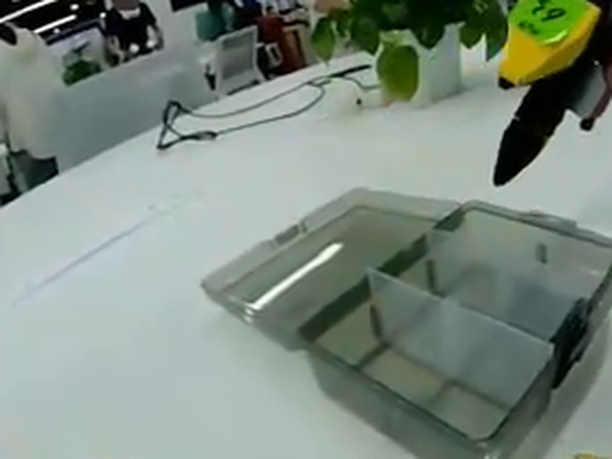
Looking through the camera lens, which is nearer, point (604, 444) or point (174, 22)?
point (604, 444)

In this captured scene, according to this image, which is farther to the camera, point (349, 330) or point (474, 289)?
point (474, 289)

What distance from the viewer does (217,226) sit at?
0.479 metres

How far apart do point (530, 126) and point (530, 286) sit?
0.109 m

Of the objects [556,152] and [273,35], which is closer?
[556,152]

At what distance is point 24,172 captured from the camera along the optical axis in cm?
213.0

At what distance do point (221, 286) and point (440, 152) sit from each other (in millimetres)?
321

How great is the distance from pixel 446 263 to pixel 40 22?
595.3 cm

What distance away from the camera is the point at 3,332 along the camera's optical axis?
1.318ft

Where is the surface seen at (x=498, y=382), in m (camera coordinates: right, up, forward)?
(0.098, -0.078, 0.210)

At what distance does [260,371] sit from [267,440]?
0.179 feet

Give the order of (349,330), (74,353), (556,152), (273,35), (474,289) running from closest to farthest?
(349,330) → (474,289) → (74,353) → (556,152) → (273,35)

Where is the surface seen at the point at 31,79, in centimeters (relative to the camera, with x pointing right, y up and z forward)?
(-129.0, 71.8, 177.6)

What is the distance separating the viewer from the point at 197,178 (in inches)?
25.28

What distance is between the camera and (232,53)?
117.00 inches

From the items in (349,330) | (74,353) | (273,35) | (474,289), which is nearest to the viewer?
(349,330)

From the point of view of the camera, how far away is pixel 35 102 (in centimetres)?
179.5

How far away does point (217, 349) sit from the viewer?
11.85 inches

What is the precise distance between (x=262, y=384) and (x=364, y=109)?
1.962 ft

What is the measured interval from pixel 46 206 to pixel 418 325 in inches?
30.96

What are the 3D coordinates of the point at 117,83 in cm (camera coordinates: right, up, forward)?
(-51.9, 40.4, 113.7)

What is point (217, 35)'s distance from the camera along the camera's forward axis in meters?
3.636

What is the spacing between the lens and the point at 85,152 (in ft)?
3.599
